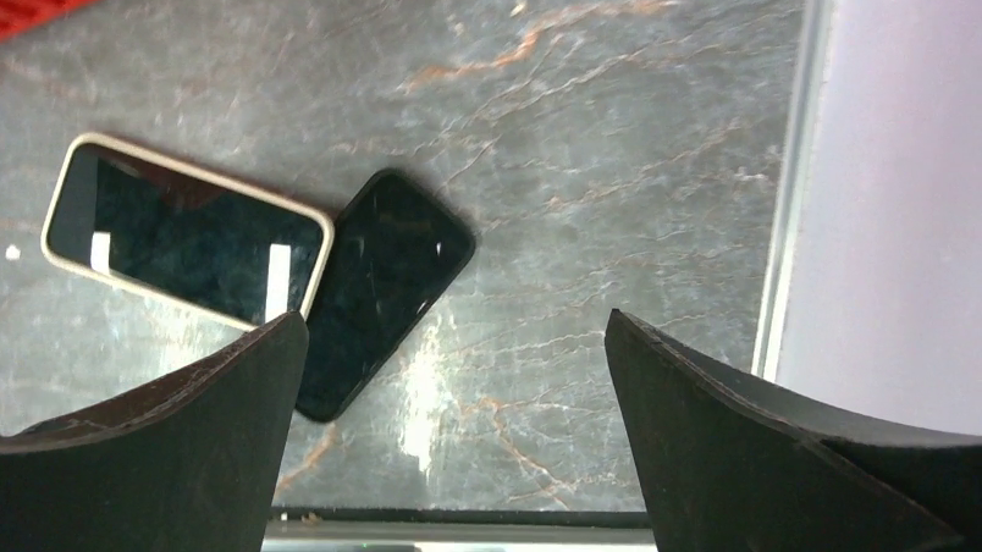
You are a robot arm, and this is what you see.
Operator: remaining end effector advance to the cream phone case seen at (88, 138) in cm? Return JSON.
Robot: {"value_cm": 15.5}
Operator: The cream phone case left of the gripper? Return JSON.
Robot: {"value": true}
